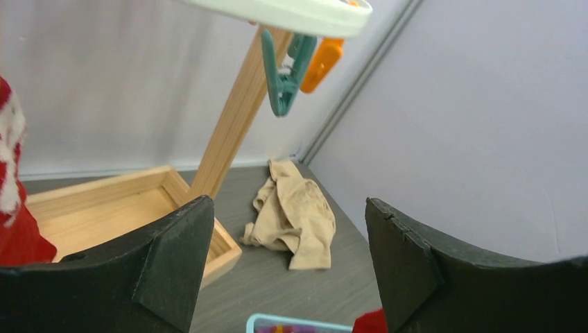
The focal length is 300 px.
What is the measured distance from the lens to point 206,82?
1.932 ft

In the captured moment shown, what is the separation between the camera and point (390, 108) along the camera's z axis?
0.808m

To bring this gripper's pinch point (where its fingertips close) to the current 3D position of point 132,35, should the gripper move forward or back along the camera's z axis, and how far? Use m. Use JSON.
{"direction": "forward", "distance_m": 0.306}

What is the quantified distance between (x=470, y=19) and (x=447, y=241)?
762 mm

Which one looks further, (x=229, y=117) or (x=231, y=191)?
(x=231, y=191)

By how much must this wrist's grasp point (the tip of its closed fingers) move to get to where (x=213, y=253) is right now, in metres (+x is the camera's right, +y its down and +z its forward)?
(-0.145, 0.139, 0.402)

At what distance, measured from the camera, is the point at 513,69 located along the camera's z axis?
61.6 cm

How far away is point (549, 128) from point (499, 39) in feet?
0.696

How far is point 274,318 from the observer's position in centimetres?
43.4

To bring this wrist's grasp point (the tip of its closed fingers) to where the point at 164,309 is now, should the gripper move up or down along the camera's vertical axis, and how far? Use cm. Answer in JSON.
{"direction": "down", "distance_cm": 2.6}

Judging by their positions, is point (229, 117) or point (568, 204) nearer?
point (229, 117)

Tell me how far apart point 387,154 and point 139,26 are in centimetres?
63.8

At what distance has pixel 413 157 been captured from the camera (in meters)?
0.769

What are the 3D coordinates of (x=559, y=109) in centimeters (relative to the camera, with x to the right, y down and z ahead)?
(51.2, -11.2, 56.9)

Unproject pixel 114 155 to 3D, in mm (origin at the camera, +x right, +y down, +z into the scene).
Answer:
(-353, -25, 584)

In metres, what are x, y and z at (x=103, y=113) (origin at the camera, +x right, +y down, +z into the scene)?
(-0.329, -0.095, 0.514)

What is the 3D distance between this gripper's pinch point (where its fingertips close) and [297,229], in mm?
465

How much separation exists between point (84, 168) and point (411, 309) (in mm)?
644

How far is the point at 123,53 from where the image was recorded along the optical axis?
466 mm

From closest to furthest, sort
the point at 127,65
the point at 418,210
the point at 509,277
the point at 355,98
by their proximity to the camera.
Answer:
the point at 509,277 → the point at 127,65 → the point at 418,210 → the point at 355,98

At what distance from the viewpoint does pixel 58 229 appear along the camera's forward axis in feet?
1.482

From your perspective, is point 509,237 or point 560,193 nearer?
point 560,193

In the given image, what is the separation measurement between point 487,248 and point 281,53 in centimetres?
62.5

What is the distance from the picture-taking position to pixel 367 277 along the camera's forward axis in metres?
0.726

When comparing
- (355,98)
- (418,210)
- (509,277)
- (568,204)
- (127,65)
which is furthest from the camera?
(355,98)

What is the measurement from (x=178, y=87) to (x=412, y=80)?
562 mm

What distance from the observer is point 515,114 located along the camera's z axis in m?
0.617
